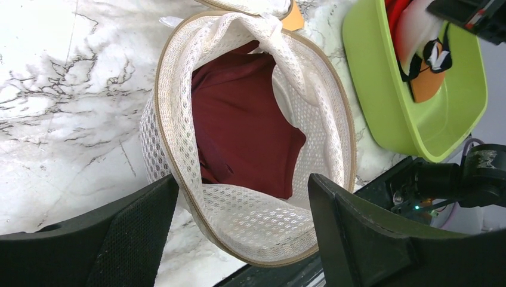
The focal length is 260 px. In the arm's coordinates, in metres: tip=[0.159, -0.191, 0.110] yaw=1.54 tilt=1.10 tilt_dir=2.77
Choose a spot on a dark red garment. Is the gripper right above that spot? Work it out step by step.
Dark red garment: at (250, 143)
Where the gripper would land: (183, 178)
Error right in the picture ≈ 0.052 m
Error up in the picture ≈ 0.032 m
Picture right, in the arm's axes = (cos(yaw), sin(yaw)) = (cos(1.54), sin(1.54)) = (0.031, 1.000)
Picture up, in the arm's axes = (-sin(yaw), cos(yaw)) = (-1.000, 0.031)
Move = error right × picture right + error up × picture up = 0.052 × (0.031, 1.000) + 0.032 × (-1.000, 0.031) = (-0.030, 0.053) m
New position = tip + move = (0.159, -0.191) + (-0.030, 0.053) = (0.129, -0.138) m
Length of the move = √((-0.030)² + 0.053²) = 0.061 m
Lined up (within 0.02 m)? 0.061 ≥ 0.02, so no
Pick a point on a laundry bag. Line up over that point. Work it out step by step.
Laundry bag: at (257, 224)
Where the gripper would land: (183, 178)
Error right in the picture ≈ 0.016 m
Error up in the picture ≈ -0.029 m
Picture right, in the arm's axes = (cos(yaw), sin(yaw)) = (cos(1.54), sin(1.54)) = (0.031, 1.000)
Picture up, in the arm's axes = (-sin(yaw), cos(yaw)) = (-1.000, 0.031)
Move = error right × picture right + error up × picture up = 0.016 × (0.031, 1.000) + (-0.029) × (-1.000, 0.031) = (0.029, 0.015) m
New position = tip + move = (0.159, -0.191) + (0.029, 0.015) = (0.188, -0.176) m
Length of the move = √(0.029² + 0.015²) = 0.033 m
Lined up to begin with (within 0.02 m)? 0.033 ≥ 0.02, so no
